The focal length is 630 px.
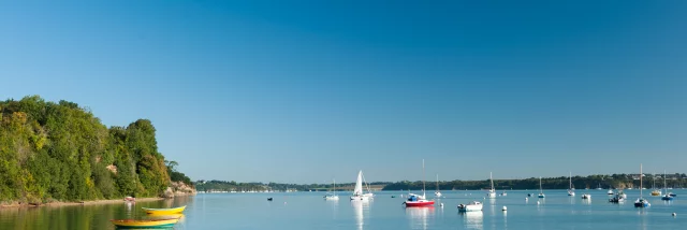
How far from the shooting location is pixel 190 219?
72312 mm

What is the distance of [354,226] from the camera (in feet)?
221

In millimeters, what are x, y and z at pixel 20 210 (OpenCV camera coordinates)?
(-40503, 11929, 79438)

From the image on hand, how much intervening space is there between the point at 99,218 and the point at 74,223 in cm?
786

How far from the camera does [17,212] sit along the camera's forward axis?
244 feet

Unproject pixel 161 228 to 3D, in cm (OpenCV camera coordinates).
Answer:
(-1582, 985, 5500)

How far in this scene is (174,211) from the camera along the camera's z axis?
73188 millimetres

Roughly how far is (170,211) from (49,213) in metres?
14.4

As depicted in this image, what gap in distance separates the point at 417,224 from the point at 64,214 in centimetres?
4014

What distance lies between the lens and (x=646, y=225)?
223 ft

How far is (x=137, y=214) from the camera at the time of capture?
7725 cm

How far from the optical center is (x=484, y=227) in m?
65.2

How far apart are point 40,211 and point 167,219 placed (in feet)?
101

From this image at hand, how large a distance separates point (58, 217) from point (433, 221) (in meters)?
41.0

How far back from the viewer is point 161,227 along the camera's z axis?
181 ft

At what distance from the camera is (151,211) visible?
72375 mm

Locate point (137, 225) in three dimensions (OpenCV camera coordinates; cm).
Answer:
(-1753, 938, 5394)
